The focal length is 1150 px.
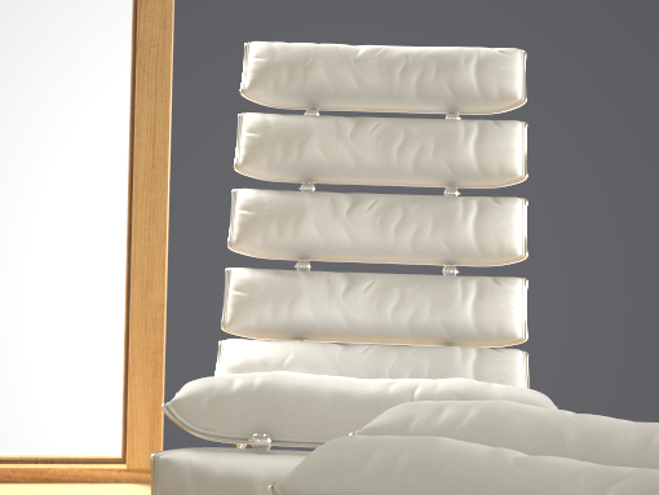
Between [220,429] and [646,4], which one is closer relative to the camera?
[220,429]

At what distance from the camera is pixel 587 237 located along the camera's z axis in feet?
8.96

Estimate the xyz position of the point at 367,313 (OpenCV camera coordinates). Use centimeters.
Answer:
(7, 12, 210)

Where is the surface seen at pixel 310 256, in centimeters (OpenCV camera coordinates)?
(-4, 2, 220)

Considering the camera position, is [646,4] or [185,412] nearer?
[185,412]

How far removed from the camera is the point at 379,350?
205 centimetres

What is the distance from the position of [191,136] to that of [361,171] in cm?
56

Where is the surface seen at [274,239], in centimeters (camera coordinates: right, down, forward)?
(-10, -1, 216)

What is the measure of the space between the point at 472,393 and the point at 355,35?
4.17 ft

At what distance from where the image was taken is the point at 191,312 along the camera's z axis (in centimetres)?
263

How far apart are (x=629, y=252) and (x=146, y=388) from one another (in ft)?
3.89

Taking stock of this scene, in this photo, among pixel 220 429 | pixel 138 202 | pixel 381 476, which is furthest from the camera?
pixel 138 202

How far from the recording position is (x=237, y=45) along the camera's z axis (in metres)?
2.62

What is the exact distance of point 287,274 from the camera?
2129mm

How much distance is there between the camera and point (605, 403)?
275 cm

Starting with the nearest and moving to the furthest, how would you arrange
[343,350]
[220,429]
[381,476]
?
[381,476]
[220,429]
[343,350]

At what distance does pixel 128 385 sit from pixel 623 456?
1.68 metres

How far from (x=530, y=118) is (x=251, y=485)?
4.84 ft

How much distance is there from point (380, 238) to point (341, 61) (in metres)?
0.37

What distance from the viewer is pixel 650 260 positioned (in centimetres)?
275

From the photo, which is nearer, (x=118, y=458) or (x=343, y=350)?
(x=343, y=350)

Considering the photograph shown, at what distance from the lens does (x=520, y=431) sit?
1.15 m

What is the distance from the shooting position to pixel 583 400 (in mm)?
2745
